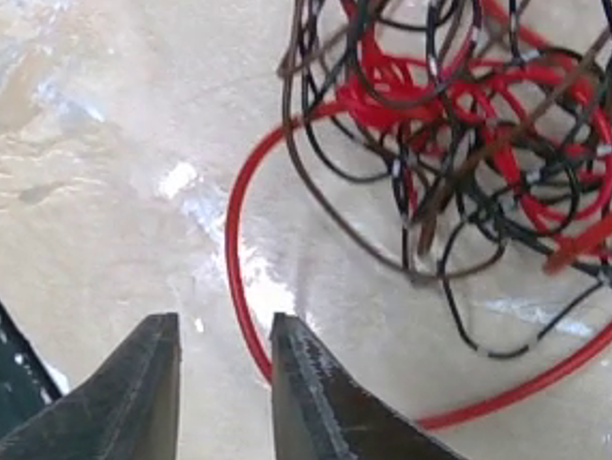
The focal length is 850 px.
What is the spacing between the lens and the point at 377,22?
226mm

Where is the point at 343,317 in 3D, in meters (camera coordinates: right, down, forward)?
(0.009, 0.023, 0.223)

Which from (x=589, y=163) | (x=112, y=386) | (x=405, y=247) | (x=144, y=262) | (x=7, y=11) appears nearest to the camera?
(x=112, y=386)

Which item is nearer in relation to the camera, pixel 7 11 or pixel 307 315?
pixel 307 315

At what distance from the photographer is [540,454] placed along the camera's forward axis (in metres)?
0.205

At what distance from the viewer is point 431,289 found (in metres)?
0.218

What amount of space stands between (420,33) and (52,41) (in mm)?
117

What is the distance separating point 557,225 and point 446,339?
39 millimetres

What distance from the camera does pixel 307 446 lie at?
0.102m

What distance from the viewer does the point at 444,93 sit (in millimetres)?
203

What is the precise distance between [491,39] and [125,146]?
0.354ft

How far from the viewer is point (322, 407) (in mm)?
100

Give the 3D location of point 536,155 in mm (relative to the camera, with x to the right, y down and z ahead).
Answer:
(54, -18, 207)

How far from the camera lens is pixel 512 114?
206mm

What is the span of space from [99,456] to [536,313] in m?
0.148

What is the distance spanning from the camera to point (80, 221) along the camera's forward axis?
250 mm

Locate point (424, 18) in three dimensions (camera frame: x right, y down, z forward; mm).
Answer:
(31, -56, 226)

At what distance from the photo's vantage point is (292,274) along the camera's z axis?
229 mm

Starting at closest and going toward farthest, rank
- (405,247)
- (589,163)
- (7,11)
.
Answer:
(589,163), (405,247), (7,11)

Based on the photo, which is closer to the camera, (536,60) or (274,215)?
(536,60)

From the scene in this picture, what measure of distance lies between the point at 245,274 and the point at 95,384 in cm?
12.8

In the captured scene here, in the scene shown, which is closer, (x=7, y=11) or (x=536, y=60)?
(x=536, y=60)

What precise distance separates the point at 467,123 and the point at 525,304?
0.047 m
